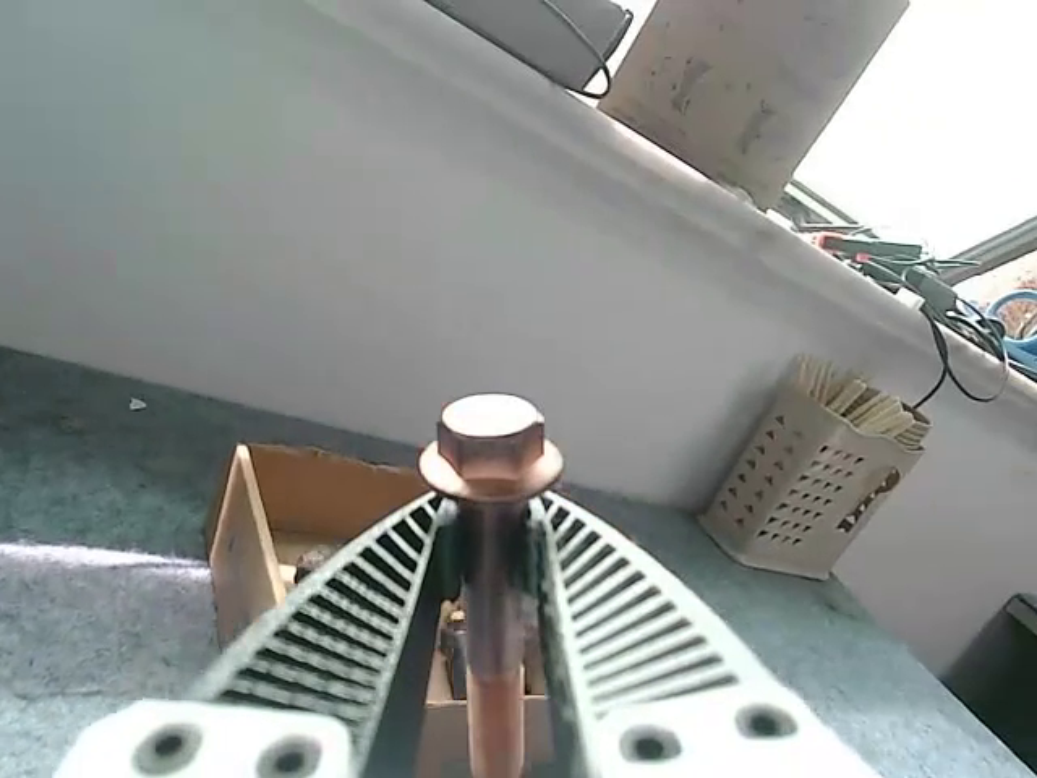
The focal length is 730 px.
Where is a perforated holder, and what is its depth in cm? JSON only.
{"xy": [807, 482], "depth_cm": 64.3}
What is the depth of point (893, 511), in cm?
82.2
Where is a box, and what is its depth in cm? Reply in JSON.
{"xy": [289, 501], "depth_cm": 37.3}
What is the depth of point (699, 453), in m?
0.679
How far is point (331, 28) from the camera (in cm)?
39.9
